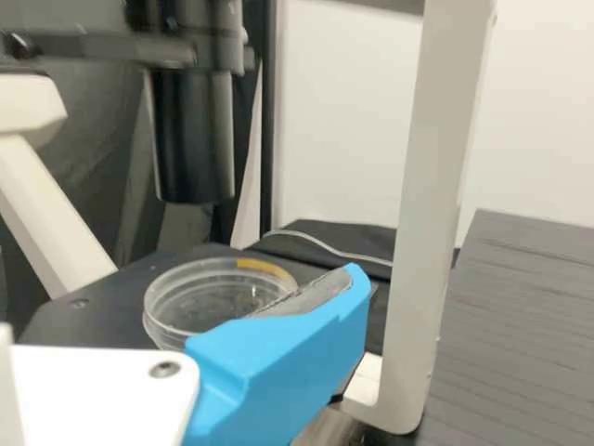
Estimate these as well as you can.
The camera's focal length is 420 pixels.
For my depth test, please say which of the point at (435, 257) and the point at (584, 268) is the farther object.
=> the point at (584, 268)
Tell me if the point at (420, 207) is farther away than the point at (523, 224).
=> no
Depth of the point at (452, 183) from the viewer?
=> roughly 17.2 centimetres
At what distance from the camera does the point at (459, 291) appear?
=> roughly 38.4 centimetres
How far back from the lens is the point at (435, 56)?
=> roughly 16.1 centimetres
